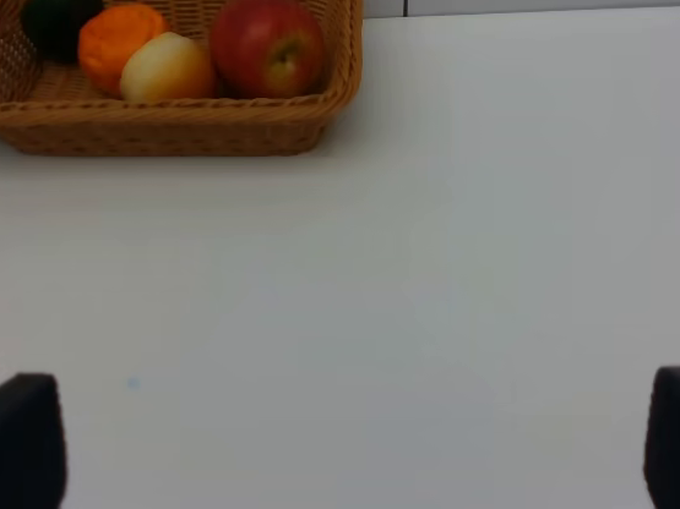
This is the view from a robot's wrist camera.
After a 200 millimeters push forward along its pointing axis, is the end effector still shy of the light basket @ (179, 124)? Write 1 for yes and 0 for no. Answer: 1
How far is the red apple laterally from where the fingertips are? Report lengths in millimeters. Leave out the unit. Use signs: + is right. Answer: -50
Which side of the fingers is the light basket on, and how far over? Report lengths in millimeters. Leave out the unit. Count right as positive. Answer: -109
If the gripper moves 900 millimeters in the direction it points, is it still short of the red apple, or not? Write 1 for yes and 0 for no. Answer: 0
